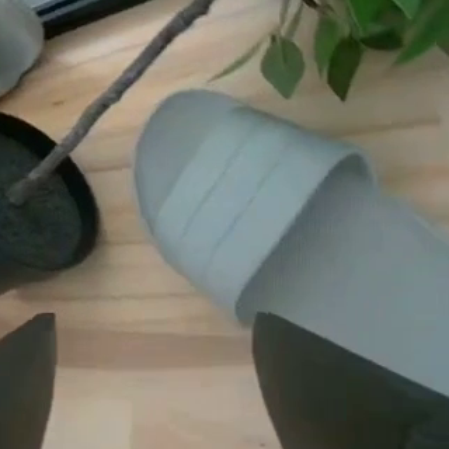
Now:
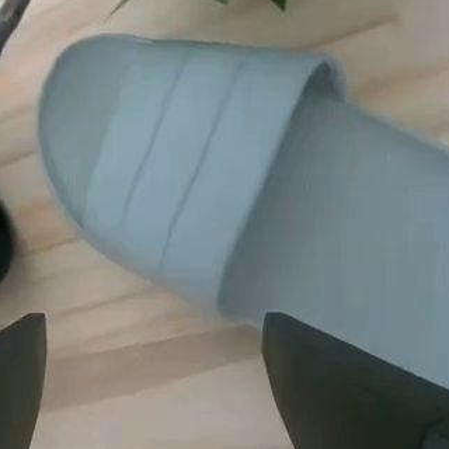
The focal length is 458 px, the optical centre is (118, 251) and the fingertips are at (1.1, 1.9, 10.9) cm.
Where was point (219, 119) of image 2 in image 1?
[266, 180]
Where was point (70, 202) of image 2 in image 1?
[147, 214]
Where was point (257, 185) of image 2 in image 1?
[283, 232]
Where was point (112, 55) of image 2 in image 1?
[206, 108]
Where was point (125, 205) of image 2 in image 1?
[186, 225]
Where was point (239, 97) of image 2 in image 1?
[283, 167]
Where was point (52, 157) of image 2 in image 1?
[141, 177]
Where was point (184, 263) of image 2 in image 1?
[219, 278]
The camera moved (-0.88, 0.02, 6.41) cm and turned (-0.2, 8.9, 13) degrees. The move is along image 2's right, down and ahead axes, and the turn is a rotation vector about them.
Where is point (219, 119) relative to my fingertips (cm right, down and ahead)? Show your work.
In image 1: (266, 180)
Lens distortion: small
Corrected for the turn = (266, 180) rotated by (0.2, -8.9, -13) degrees = (172, 158)
Shift in x = 172 - 219 = -47 px
Pixels from centre = 172 - 118 = 54 px
Depth = (focal length * move right - pixels from centre * move ahead) / shift = (458 * (-0.88) - 54 * 6.41) / (-47) = (-403.04 - 346.14) / (-47) = -749.18 / (-47) = 15.9 cm
Right of the camera = (x - centre x) * depth / focal length = (219 - 118) * 15.9 / 458 = 3.5 cm
Down from the camera = (y - centre y) * depth / focal length = (119 - 251) * 15.9 / 458 = -4.6 cm
Offset = (right, down, depth) - fingertips = (3.5, -4.6, 15.9) - (1.1, 1.9, 10.9) = (2.4, -6.5, 5.0) cm
Between the fingers? no
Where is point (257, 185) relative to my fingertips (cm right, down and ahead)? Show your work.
In image 1: (283, 232)
Lens distortion: small
Corrected for the turn = (283, 232) rotated by (0.2, -8.9, -13) degrees = (199, 204)
Shift in x = 199 - 257 = -58 px
Pixels from centre = 199 - 118 = 81 px
Depth = (focal length * move right - pixels from centre * move ahead) / shift = (458 * (-0.88) - 81 * 6.41) / (-58) = (-403.04 - 519.21) / (-58) = -922.25 / (-58) = 15.9 cm
Right of the camera = (x - centre x) * depth / focal length = (257 - 118) * 15.9 / 458 = 4.8 cm
Down from the camera = (y - centre y) * depth / focal length = (185 - 251) * 15.9 / 458 = -2.3 cm
Offset = (right, down, depth) - fingertips = (4.8, -2.3, 15.9) - (1.1, 1.9, 10.9) = (3.7, -4.2, 5.0) cm
Between the fingers? no
